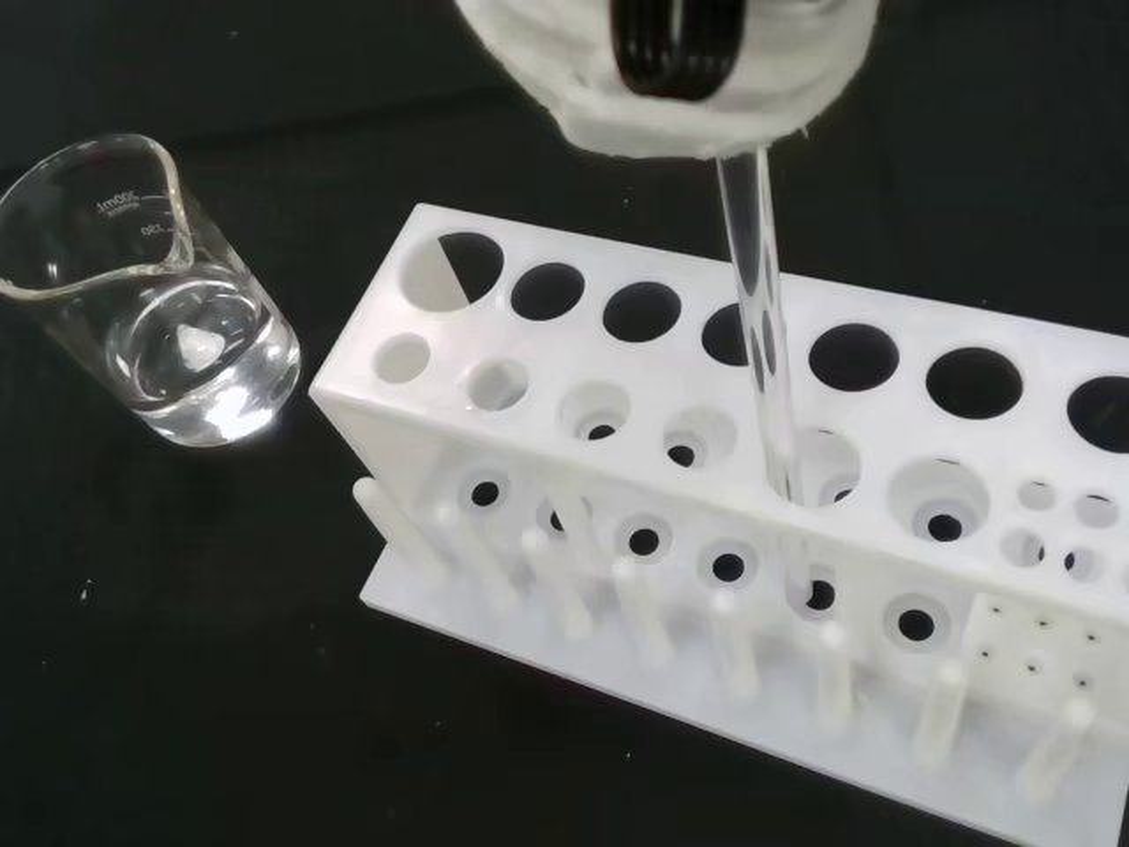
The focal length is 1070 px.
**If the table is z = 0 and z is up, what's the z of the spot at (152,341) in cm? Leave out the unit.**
5.6

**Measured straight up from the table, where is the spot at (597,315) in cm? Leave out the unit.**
8.8

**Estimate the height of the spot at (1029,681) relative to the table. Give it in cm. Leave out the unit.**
1.7

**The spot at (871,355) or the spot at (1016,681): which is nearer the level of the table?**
spot at (1016,681)

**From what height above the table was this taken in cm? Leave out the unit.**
32.2

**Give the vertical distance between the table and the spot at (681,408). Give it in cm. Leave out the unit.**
8.7

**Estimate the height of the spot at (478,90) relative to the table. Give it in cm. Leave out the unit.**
0.0

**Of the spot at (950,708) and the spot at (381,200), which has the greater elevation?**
spot at (950,708)

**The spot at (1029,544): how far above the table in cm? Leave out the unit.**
8.5

